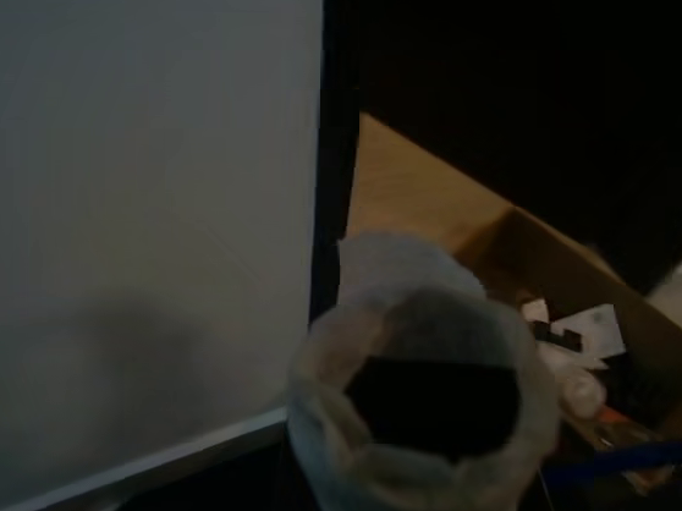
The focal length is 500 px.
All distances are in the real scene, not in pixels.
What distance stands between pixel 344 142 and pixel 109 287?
0.203m

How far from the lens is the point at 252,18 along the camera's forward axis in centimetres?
26.8

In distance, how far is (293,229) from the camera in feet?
1.358

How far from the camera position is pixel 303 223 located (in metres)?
0.414

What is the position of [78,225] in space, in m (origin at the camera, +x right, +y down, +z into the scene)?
(-0.165, -0.019, 0.321)

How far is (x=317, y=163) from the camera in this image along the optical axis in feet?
1.210

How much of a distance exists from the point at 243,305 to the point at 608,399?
0.630 meters

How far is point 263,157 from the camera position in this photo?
34.3cm

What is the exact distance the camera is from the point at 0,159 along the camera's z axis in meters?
0.270

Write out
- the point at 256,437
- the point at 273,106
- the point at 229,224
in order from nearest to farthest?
the point at 273,106, the point at 229,224, the point at 256,437

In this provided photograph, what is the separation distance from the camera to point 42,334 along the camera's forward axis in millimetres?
378

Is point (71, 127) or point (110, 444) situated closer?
point (71, 127)

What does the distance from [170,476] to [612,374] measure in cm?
69.5

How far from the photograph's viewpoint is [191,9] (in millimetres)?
252

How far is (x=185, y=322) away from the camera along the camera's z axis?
1.454 ft

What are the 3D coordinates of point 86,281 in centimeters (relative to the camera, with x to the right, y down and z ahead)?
(-17.9, 1.9, 35.9)

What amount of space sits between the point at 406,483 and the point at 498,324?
0.099 ft

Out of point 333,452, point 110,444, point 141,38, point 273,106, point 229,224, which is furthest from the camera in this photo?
point 110,444

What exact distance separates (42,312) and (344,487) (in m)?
0.362

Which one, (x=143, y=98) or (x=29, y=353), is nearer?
(x=143, y=98)

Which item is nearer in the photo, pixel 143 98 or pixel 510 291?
pixel 143 98

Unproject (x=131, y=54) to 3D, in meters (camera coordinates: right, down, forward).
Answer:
(-0.105, -0.101, 0.257)

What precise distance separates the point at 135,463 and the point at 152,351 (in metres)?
0.241
